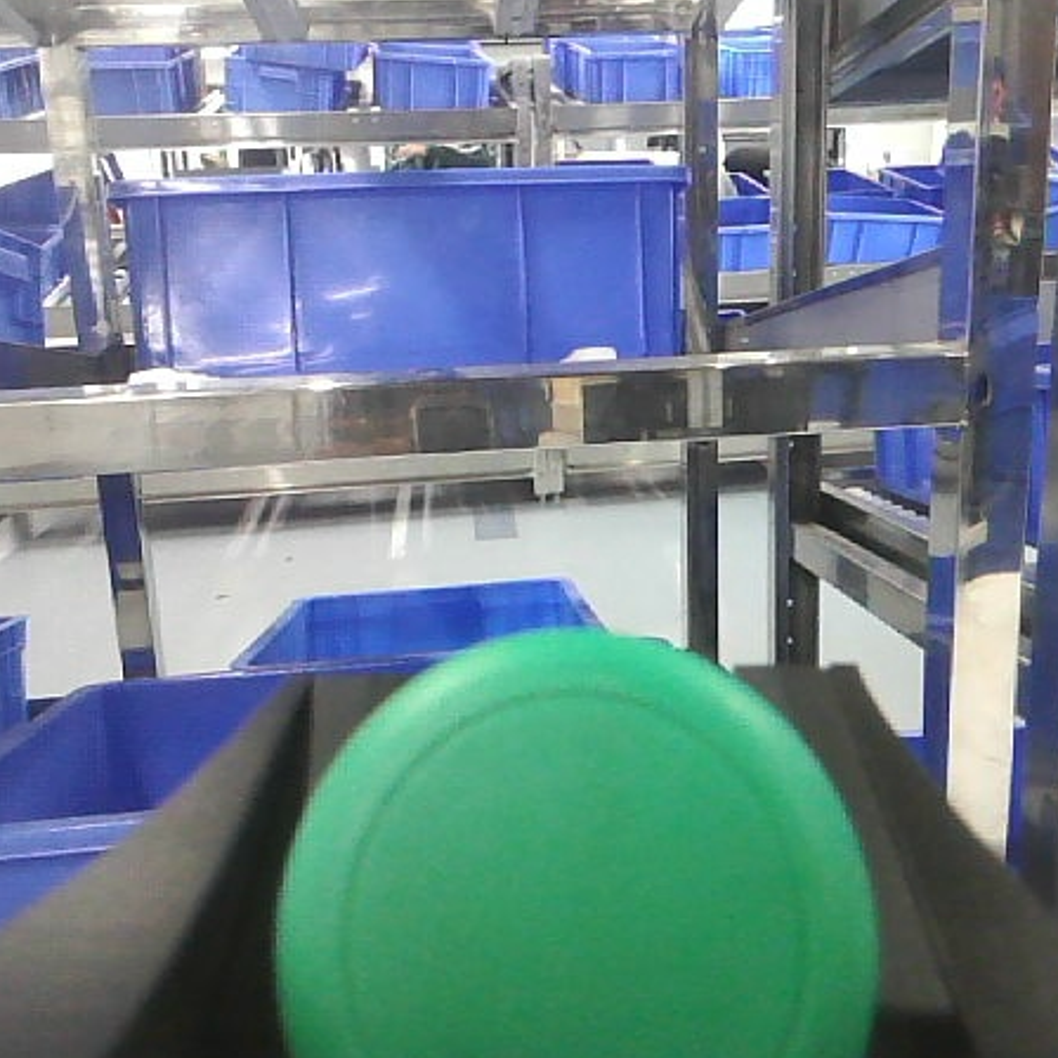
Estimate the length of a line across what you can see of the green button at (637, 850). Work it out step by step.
True size ≈ 3.8 cm
Opposite edges: (294, 850), (858, 850)
Size in pixels = 858 − 294 = 564 px
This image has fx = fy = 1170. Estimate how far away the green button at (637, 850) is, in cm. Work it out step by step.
Depth = focal length × true size / size in pixels = 1170 × 3.8 / 564 = 7.9 cm
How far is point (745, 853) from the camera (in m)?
0.078
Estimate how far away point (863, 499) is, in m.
1.303
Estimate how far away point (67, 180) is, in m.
1.200
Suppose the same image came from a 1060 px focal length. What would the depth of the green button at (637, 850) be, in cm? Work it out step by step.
Depth = focal length × true size / size in pixels = 1060 × 3.8 / 564 = 7.1 cm
